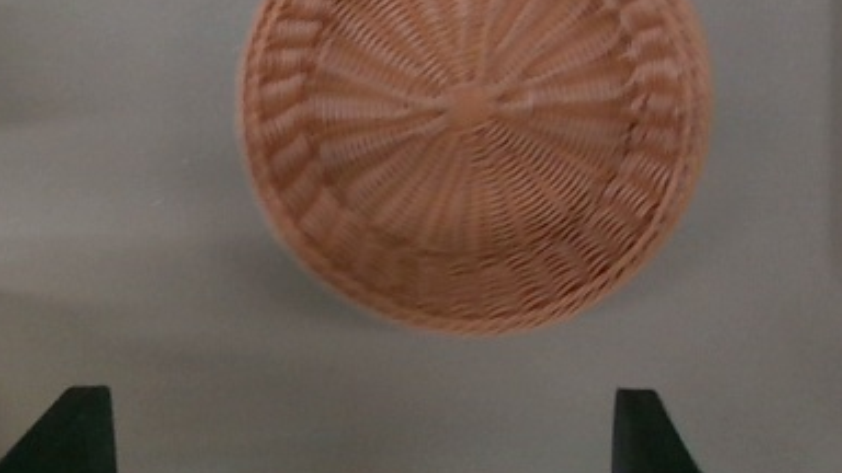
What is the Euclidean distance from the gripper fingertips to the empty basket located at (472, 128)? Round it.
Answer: 41 centimeters.
